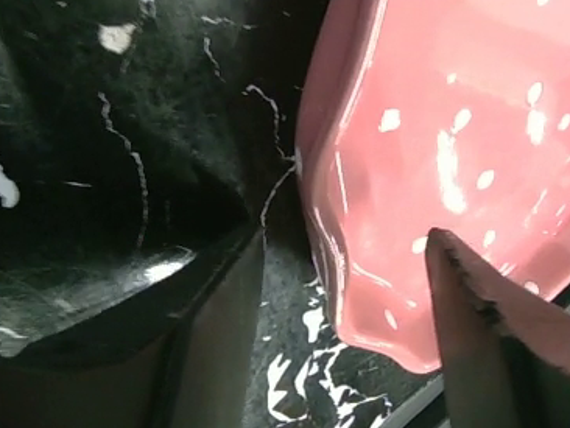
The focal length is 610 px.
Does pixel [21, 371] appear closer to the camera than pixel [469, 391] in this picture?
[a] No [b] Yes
b
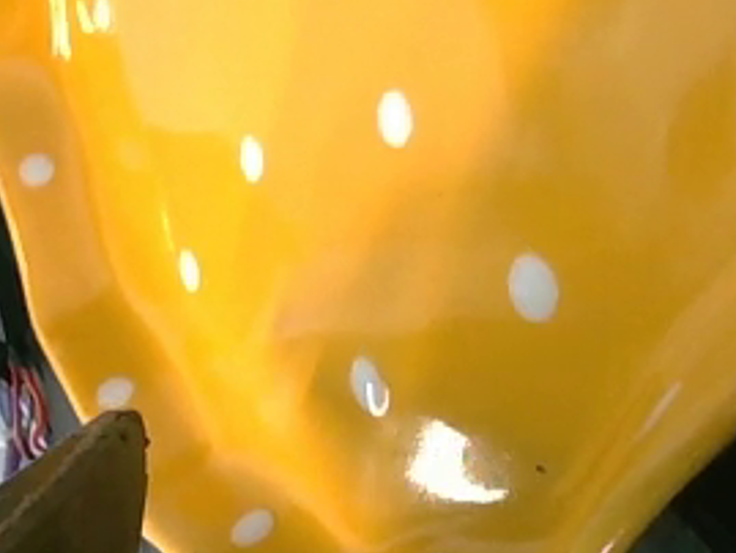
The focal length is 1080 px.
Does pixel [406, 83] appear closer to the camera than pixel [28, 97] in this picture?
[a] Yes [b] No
a
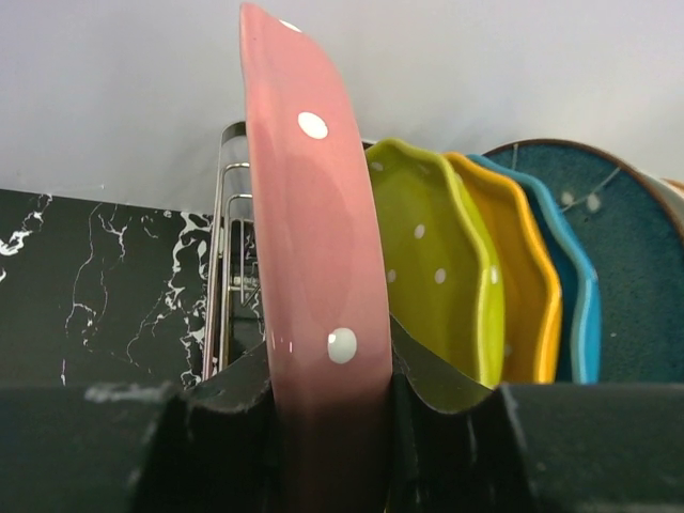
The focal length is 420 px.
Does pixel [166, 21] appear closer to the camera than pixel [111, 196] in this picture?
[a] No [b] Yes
b
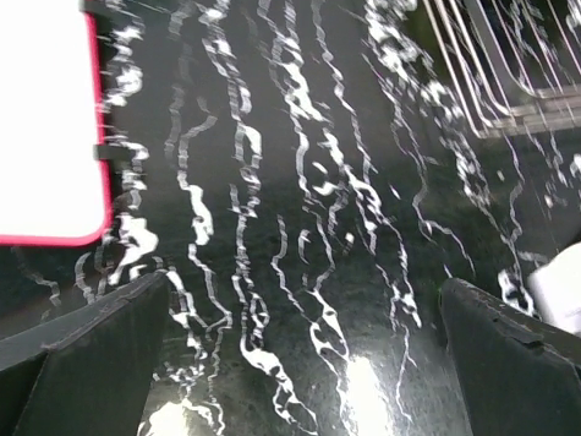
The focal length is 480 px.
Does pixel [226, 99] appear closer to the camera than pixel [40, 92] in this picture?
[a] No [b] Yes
a
